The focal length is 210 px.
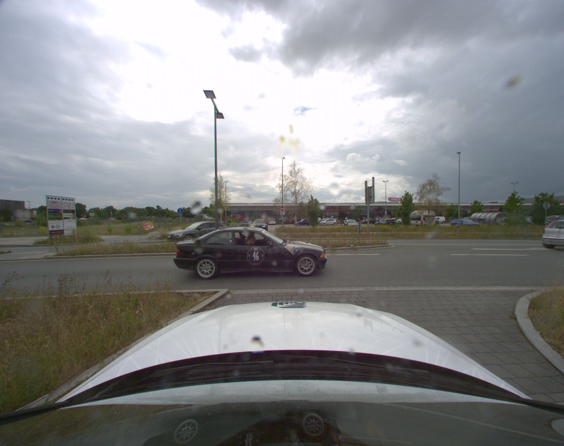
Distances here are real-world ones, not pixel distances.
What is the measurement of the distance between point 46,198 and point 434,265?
76.9 feet

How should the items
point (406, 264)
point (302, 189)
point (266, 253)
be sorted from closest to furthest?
1. point (266, 253)
2. point (406, 264)
3. point (302, 189)

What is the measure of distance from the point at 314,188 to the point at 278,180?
4.53m

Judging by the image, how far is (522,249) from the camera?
10.1 metres

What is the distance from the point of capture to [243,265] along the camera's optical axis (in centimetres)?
566

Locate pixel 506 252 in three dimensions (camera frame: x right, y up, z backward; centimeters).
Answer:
(956, -133, -915)

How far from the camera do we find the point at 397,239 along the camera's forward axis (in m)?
15.6

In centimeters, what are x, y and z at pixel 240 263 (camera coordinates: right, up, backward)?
(-122, -111, -570)

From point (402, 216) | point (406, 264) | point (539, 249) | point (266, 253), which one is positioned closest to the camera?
point (266, 253)

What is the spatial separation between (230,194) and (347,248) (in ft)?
60.5

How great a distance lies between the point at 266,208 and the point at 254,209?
3713mm

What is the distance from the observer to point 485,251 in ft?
31.1

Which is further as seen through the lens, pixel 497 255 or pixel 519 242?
pixel 519 242

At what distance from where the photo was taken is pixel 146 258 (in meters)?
8.58

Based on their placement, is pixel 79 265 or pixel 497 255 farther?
pixel 497 255

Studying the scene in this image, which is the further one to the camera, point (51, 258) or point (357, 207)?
point (357, 207)

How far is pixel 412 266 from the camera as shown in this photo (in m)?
6.92

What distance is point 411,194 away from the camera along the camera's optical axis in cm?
2850

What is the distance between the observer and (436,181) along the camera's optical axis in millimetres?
23247

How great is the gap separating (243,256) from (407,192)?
29729 mm

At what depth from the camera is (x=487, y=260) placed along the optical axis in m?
7.71

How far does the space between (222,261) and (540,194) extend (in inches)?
1614

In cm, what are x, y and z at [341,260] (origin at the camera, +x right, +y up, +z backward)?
(203, -141, -777)
